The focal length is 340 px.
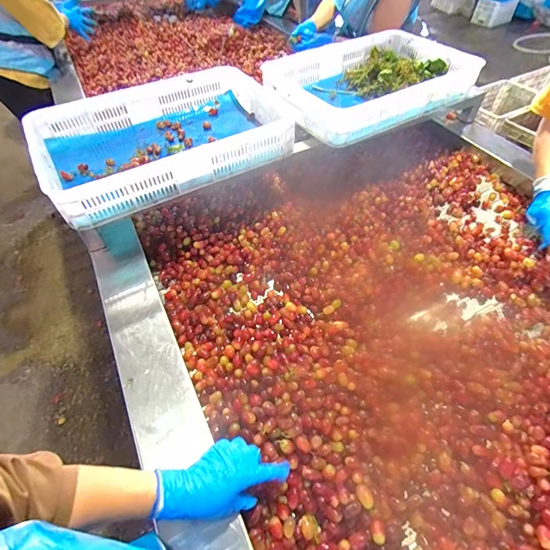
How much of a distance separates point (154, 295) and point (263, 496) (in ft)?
1.538

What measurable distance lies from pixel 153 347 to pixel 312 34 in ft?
5.402

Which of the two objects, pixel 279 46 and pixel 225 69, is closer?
pixel 225 69

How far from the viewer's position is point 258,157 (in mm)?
877

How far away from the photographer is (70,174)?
0.846 metres

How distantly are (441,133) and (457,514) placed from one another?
117.8cm

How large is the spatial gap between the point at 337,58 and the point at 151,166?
890 mm

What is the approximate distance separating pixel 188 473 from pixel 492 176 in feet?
3.893

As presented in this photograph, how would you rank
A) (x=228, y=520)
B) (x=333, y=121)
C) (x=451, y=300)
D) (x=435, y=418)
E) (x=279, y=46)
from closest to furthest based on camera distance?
(x=228, y=520) < (x=435, y=418) < (x=451, y=300) < (x=333, y=121) < (x=279, y=46)

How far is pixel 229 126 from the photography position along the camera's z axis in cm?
106.9

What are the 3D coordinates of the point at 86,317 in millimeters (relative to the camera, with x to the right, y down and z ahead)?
(-954, 213, 1703)

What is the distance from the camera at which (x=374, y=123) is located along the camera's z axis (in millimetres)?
946

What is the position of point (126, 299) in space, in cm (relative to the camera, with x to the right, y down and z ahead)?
(-34.4, 5.8, 78.0)

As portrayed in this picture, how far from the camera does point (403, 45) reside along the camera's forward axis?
4.164 ft

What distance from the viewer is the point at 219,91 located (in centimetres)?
108.9

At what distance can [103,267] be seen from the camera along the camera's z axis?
83.7 cm

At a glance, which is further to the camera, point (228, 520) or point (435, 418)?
point (435, 418)

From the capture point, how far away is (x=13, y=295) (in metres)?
1.777

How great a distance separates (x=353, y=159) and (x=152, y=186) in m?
0.690

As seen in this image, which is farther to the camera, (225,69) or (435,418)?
(225,69)

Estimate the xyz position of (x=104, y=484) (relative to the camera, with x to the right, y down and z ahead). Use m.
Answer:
(-0.208, 0.256, 0.411)

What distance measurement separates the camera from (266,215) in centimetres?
96.4

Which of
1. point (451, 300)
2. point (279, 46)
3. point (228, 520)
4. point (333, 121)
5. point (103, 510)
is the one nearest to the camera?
point (103, 510)
